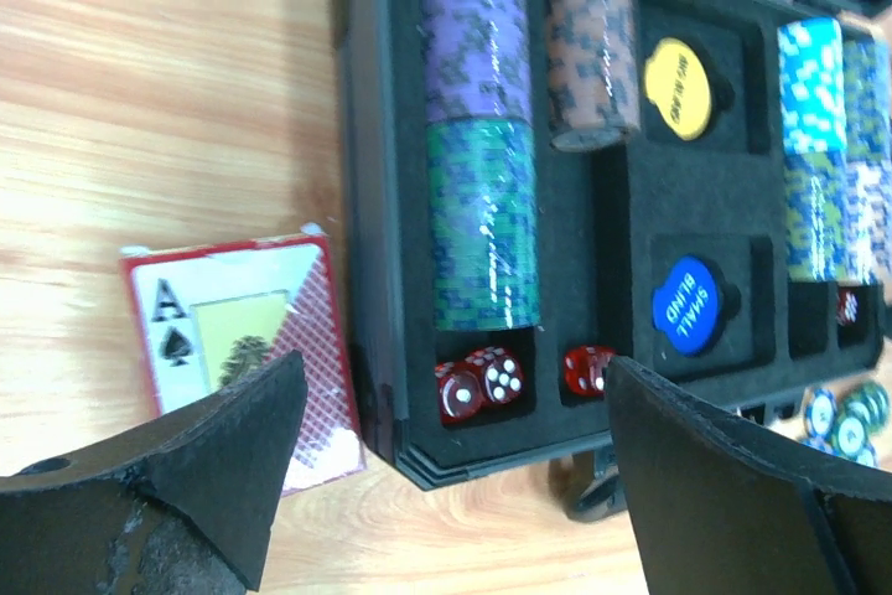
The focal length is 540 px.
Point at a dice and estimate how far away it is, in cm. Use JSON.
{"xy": [586, 358], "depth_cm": 22.4}
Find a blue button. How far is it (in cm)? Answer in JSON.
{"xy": [688, 294], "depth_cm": 26.5}
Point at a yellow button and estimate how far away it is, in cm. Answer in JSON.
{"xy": [678, 89], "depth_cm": 26.4}
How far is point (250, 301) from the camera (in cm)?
18.1
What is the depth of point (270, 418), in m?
0.121
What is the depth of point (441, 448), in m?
0.183
